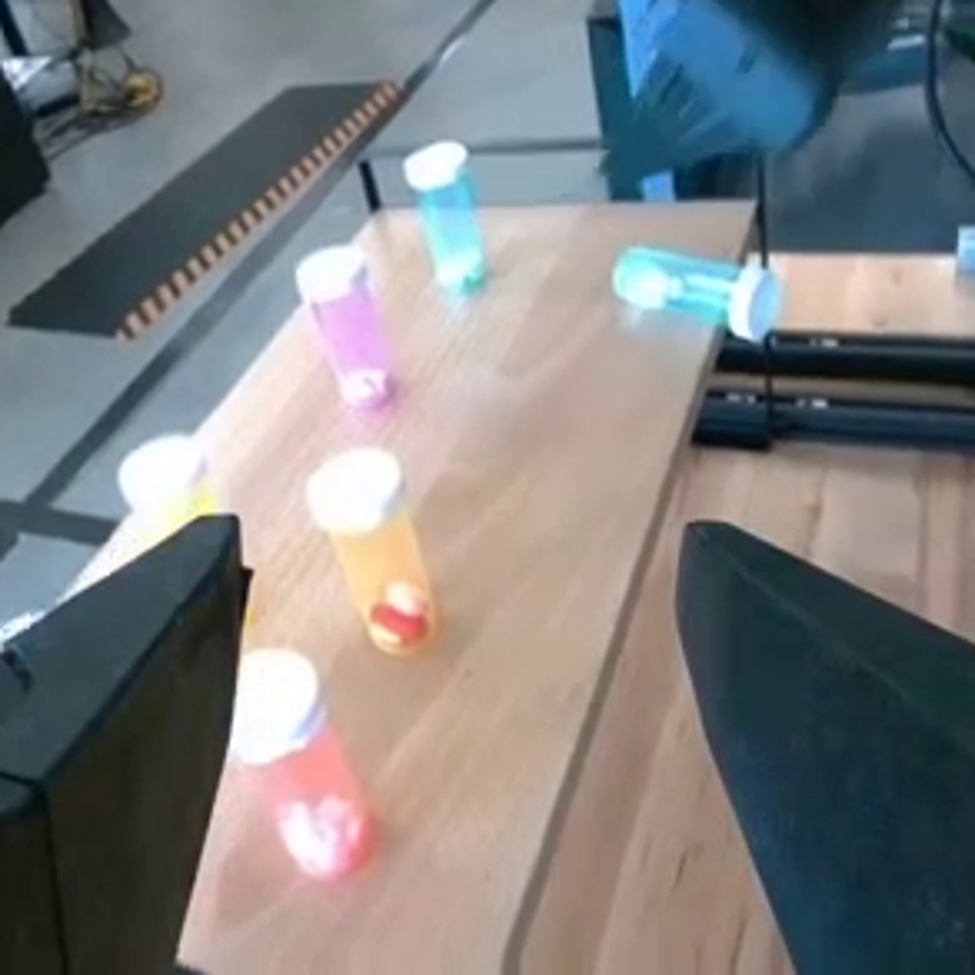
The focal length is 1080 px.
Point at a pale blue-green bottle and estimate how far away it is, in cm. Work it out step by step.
Location: (437, 178)
Opposite edges: (433, 144), (459, 291)
Apparent span = sqrt((459 - 433)**2 + (291 - 144)**2) = 149 px
True span ~ 6.8 cm
Depth = focal length * true span / apparent span = 1080 * 6.8 / 149 = 49.3 cm
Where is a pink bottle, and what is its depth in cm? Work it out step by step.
Location: (334, 291)
Opposite edges: (325, 252), (367, 406)
Apparent span = sqrt((367 - 325)**2 + (406 - 252)**2) = 160 px
True span ~ 6.6 cm
Depth = focal length * true span / apparent span = 1080 * 6.6 / 160 = 44.5 cm
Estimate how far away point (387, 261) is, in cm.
52.8
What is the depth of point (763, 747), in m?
0.09
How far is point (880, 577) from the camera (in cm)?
48.6
